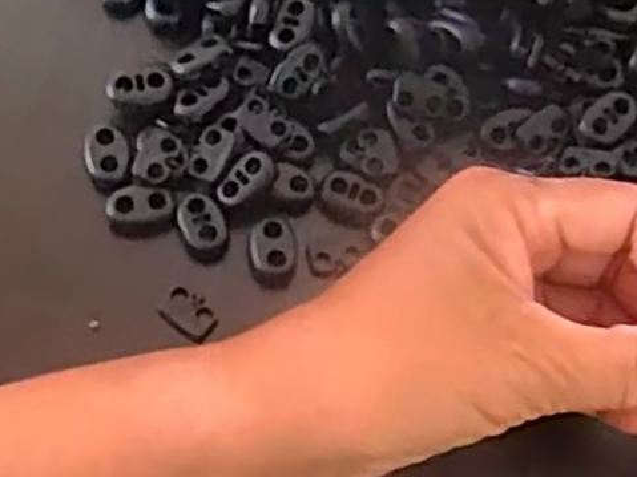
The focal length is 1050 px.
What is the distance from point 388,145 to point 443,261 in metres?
0.089

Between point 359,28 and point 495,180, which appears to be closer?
point 495,180

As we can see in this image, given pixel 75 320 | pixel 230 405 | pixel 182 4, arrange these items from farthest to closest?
pixel 182 4
pixel 75 320
pixel 230 405

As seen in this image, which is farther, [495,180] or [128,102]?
[128,102]

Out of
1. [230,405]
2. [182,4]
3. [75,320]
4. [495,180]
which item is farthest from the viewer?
[182,4]

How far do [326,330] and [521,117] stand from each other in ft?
0.429

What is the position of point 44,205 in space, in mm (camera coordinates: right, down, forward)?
(-89, -11, 337)

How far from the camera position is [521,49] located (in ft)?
1.157

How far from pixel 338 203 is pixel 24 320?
10.7 cm

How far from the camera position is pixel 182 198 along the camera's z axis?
335mm

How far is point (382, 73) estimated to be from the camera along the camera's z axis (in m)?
0.350

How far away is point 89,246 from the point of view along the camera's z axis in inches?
13.12

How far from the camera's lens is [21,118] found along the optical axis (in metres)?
0.348

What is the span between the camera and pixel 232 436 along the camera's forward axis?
0.817 feet

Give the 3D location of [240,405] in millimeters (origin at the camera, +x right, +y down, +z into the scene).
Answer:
(-19, 40, 249)

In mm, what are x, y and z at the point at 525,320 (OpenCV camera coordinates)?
(51, 20, 261)

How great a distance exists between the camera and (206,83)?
1.133 ft

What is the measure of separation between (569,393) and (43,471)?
129 mm

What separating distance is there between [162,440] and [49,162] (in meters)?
0.130

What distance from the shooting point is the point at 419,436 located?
0.256m

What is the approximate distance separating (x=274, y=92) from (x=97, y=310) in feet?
0.298

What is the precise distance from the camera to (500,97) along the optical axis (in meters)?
0.359

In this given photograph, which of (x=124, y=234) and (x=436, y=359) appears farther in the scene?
(x=124, y=234)
